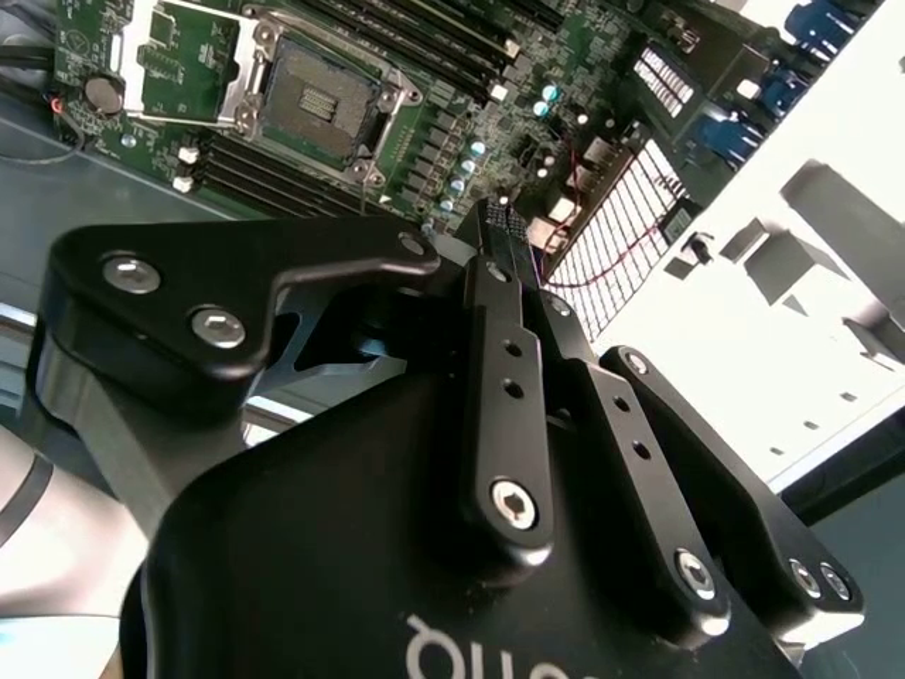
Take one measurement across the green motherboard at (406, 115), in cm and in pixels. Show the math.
Physical size ≈ 31.7 cm
Edges: (71, 115), (608, 115)
Size in the image = 608 - 71 = 537 px
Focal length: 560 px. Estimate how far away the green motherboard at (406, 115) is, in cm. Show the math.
Depth = focal length · physical size / size in the image = 560 · 31.7 / 537 = 33.1 cm
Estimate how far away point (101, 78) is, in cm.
31.3
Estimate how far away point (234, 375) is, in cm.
7.2
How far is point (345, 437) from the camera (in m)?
0.076
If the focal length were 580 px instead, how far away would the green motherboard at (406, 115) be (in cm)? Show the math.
Depth = focal length · physical size / size in the image = 580 · 31.7 / 537 = 34.2 cm
